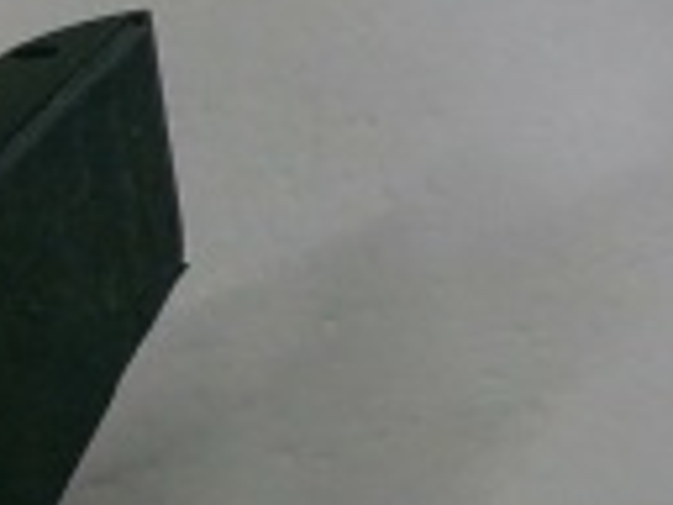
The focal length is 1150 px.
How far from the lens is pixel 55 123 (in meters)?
0.09

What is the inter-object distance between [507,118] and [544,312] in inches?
1.02

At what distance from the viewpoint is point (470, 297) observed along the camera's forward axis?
0.442 feet

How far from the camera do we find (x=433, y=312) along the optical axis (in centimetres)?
13.4

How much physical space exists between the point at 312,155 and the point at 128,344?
0.05 metres

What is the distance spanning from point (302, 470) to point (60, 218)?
1.98 inches

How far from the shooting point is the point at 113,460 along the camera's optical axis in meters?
0.13

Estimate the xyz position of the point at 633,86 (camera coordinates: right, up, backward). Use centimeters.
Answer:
(3.9, 2.2, -14.5)

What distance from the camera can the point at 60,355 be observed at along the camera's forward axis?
8.8 centimetres

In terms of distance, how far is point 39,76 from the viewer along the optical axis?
9.0cm

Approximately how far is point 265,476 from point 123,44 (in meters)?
0.05

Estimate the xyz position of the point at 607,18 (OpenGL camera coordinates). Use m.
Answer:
(0.037, 0.032, -0.149)

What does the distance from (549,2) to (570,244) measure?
0.115 ft

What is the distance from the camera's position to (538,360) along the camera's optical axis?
13.2cm

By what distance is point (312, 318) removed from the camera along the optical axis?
0.13 metres

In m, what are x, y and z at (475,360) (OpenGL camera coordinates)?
(0.016, -0.012, -0.132)

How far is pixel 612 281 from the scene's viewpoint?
13.6 centimetres
